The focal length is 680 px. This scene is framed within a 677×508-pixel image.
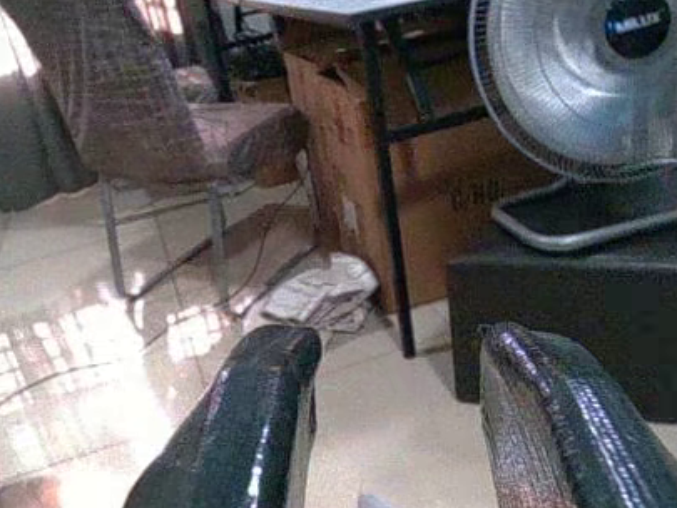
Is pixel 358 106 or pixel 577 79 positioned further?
pixel 358 106

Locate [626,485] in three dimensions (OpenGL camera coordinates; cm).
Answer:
(2.6, -2.1, -6.1)

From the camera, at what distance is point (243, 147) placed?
4.980 ft

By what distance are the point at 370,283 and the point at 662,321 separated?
23.75 inches

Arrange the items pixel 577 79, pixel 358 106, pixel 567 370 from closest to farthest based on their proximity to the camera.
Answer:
pixel 567 370 < pixel 577 79 < pixel 358 106

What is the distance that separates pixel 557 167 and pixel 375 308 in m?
0.592

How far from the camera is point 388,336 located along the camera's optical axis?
4.624 feet

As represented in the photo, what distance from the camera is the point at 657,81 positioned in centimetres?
98.0

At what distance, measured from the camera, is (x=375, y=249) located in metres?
1.423

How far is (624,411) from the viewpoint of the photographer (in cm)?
7.1

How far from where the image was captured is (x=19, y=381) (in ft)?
4.906

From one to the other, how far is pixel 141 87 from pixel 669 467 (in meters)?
1.377

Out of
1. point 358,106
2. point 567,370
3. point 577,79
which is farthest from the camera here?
point 358,106

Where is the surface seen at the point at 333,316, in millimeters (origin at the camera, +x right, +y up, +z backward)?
(-10, -131, -1416)

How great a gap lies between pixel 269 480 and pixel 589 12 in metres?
1.036

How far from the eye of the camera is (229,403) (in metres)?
0.072

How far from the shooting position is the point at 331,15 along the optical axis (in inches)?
42.18

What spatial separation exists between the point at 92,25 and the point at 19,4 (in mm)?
163

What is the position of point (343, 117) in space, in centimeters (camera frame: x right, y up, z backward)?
(1.1, 27.5, -140.7)

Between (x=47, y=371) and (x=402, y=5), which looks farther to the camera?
(x=47, y=371)

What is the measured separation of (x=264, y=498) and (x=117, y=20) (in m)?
1.335

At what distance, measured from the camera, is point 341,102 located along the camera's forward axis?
1.396 m
